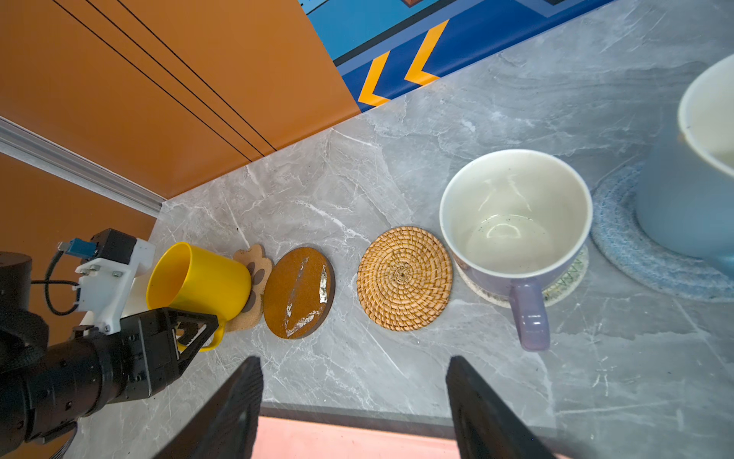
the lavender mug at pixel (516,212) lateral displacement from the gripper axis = right: 0.145 m
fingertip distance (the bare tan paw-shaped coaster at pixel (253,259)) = 0.346 m
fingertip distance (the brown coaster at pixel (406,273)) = 0.190 m
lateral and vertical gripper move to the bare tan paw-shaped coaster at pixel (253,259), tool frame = left: 0.158 m / down: 0.140 m
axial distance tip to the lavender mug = 0.147 m
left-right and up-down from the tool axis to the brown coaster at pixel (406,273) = right: 0.055 m / down: 0.083 m
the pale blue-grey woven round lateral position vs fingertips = right: 0.218 m
